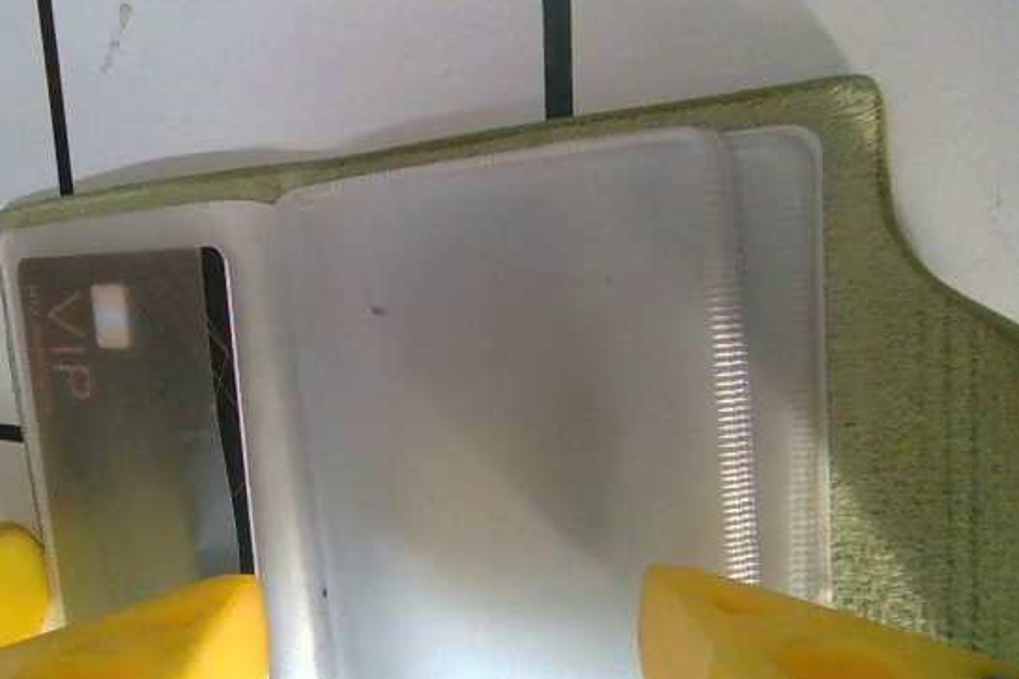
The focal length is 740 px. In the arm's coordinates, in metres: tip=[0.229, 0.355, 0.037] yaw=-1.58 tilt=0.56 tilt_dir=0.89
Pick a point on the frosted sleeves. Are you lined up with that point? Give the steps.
Frosted sleeves: pixel (509, 447)
Spot straight below the gripper: (492, 568)
Gap right in the picture ≈ 0.003 m
Gap up in the picture ≈ 0.019 m
Picture right, in the arm's axes = (cos(yaw), sin(yaw)) = (cos(-1.58), sin(-1.58)) = (-0.009, -1.000)
Picture up, in the arm's axes = (-sin(yaw), cos(yaw)) = (1.000, -0.009)
Move = gap right * picture right + gap up * picture up = 0.003 * (-0.009, -1.000) + 0.019 * (1.000, -0.009) = (0.019, -0.003) m
Goal = tip + move = (0.229, 0.355) + (0.019, -0.003) = (0.248, 0.352) m
Distance to move = sqrt(0.019^2 + (-0.003)^2) = 0.019 m
Lined up (within 0.02 m)? 0.019 < 0.02, so yes
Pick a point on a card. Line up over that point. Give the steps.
Card: pixel (126, 427)
Spot straight below the gripper: (492, 568)
Gap right in the picture ≈ -0.068 m
Gap up in the picture ≈ 0.015 m
Picture right, in the arm's axes = (cos(yaw), sin(yaw)) = (cos(-1.58), sin(-1.58)) = (-0.009, -1.000)
Picture up, in the arm's axes = (-sin(yaw), cos(yaw)) = (1.000, -0.009)
Move = gap right * picture right + gap up * picture up = -0.068 * (-0.009, -1.000) + 0.015 * (1.000, -0.009) = (0.016, 0.068) m
Goal = tip + move = (0.229, 0.355) + (0.016, 0.068) = (0.245, 0.423) m
Distance to move = sqrt(0.016^2 + 0.068^2) = 0.070 m
Lined up before moving (within 0.02 m)? 0.070 >= 0.02, so no
